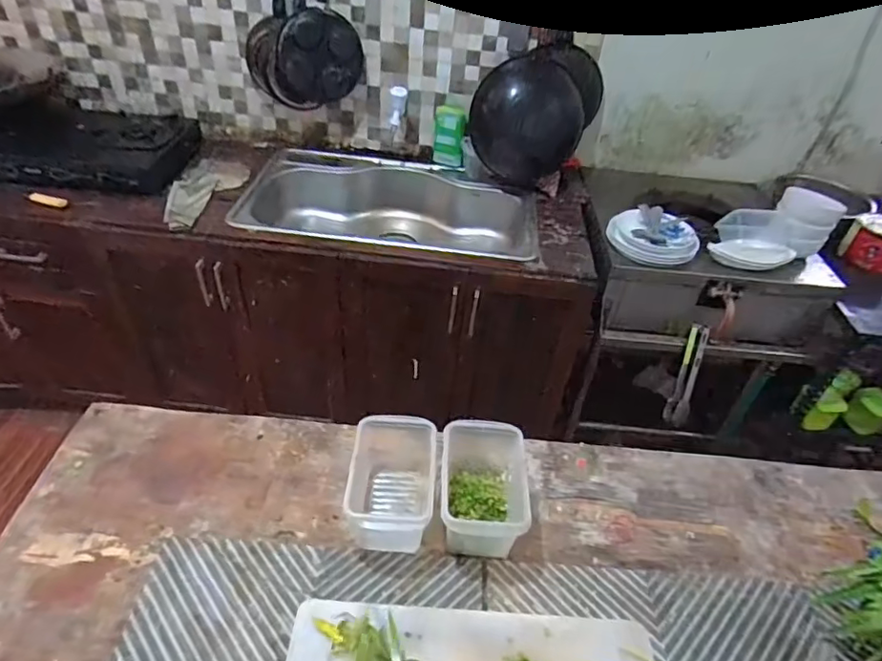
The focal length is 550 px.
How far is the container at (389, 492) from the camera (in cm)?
71.2
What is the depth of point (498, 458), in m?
0.66
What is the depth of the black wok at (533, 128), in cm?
158.5
